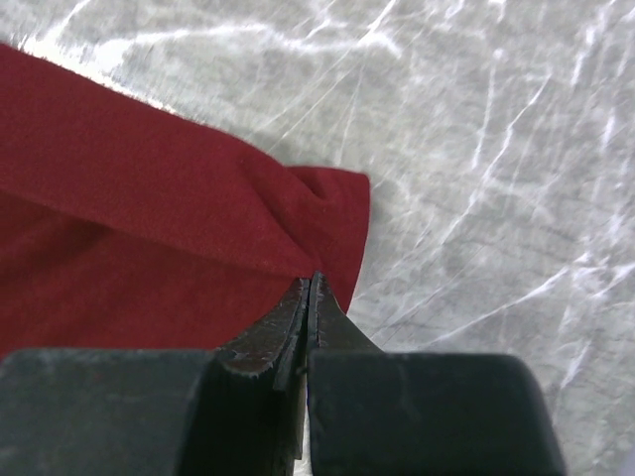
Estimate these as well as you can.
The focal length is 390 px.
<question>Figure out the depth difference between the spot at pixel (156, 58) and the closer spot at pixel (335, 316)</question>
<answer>10.0 centimetres</answer>
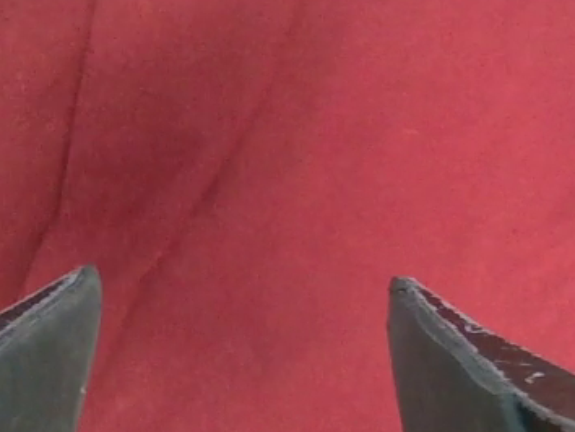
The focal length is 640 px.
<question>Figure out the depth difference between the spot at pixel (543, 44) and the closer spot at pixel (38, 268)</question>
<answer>9.3 centimetres</answer>
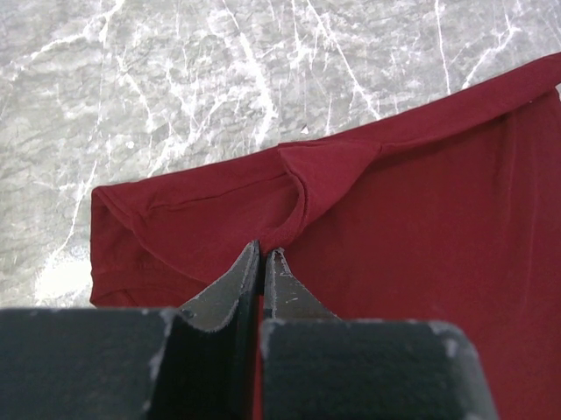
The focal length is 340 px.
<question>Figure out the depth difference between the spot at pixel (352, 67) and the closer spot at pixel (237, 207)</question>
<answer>8.6 centimetres</answer>
